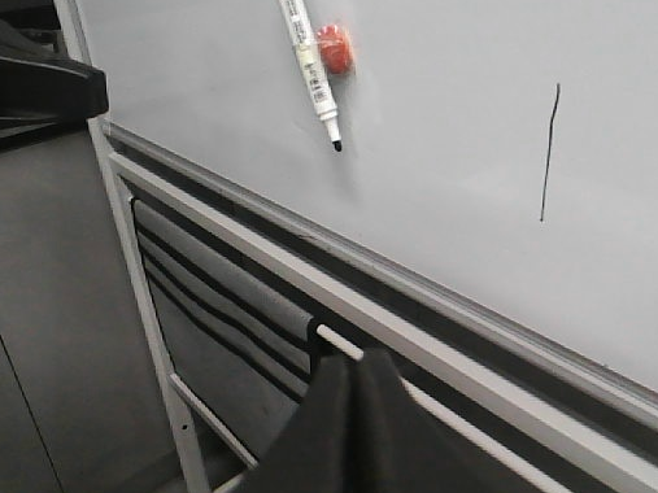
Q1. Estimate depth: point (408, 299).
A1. I'd estimate 44.0 cm.

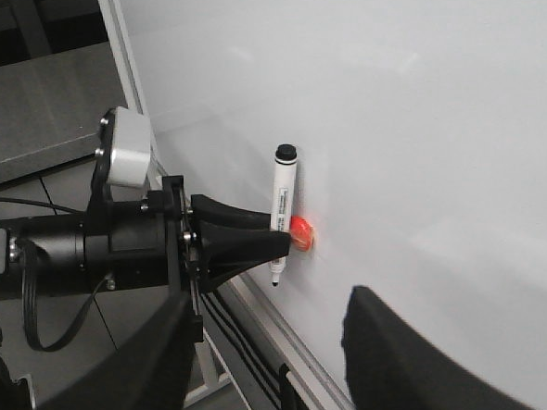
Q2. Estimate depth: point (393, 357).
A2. I'd estimate 8.0 cm.

